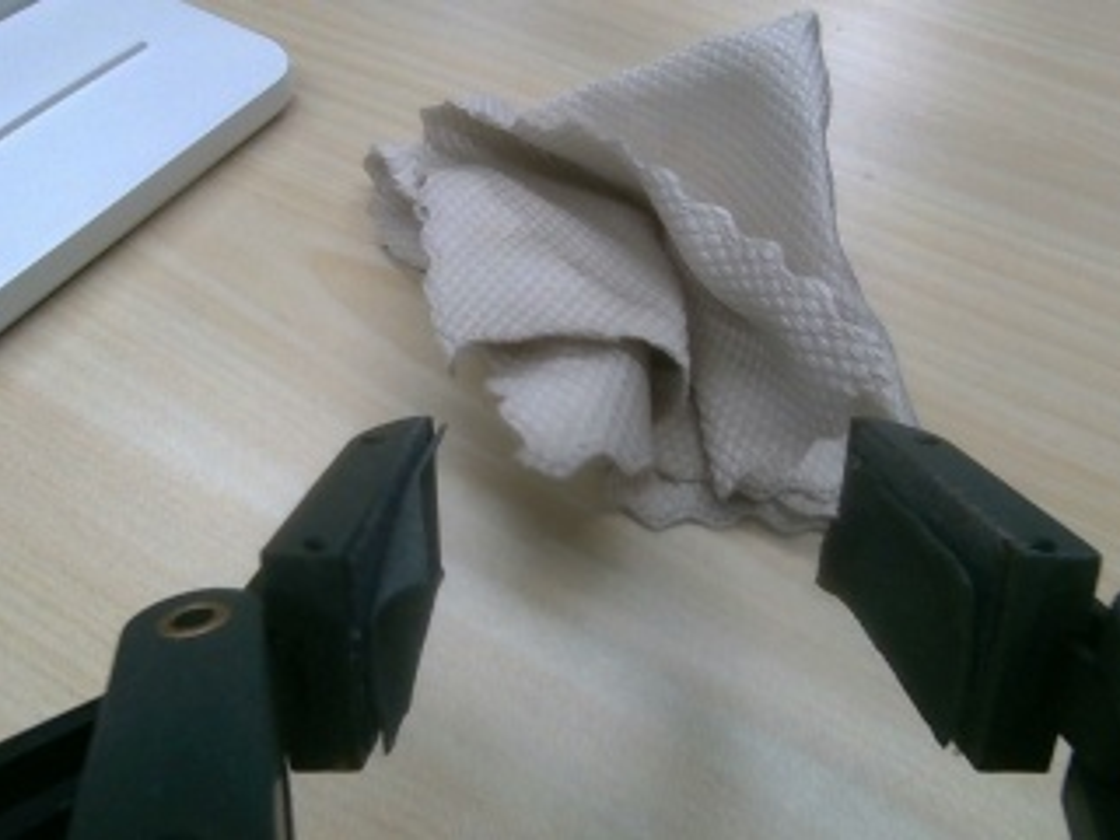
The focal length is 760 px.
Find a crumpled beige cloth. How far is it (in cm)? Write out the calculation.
Location: (652, 299)
Endpoints: (587, 88), (701, 522)
Apparent size = √((701 - 587)² + (522 - 88)²) = 449 px
Actual size ≈ 9.2 cm
Distance = focal length · actual size / apparent size = 760 · 9.2 / 449 = 15.6 cm
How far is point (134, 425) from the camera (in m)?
0.164
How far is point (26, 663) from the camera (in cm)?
13.5
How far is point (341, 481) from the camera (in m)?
0.079
